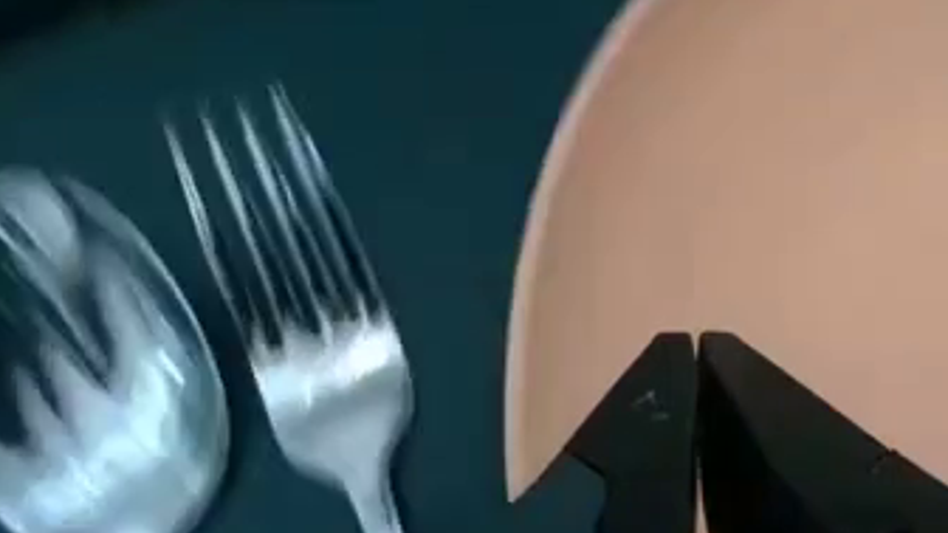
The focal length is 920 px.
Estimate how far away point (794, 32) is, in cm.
17.2
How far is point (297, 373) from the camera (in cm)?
16.0
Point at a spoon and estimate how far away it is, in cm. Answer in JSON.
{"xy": [74, 376], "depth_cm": 15.1}
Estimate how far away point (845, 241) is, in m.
0.168
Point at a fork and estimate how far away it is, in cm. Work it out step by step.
Pixel: (300, 286)
Edges: (249, 356), (386, 302)
Span in pixels = sqrt((386 - 249)**2 + (356 - 302)**2) = 147 px
Physical span ~ 2.5 cm
Distance = focal length * physical span / span in pixels = 920 * 2.5 / 147 = 15.6 cm
